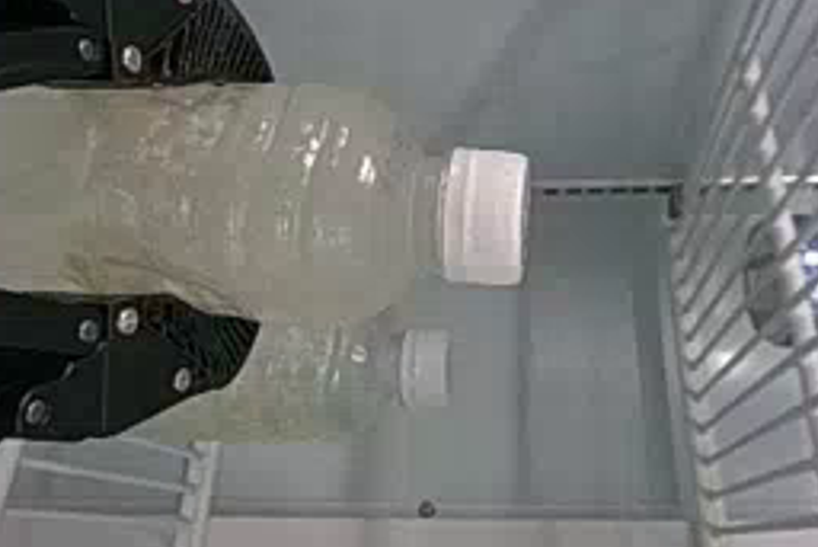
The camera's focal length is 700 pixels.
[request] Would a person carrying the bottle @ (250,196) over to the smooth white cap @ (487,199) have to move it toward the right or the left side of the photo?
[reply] right
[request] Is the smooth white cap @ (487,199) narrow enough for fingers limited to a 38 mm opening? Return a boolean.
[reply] true
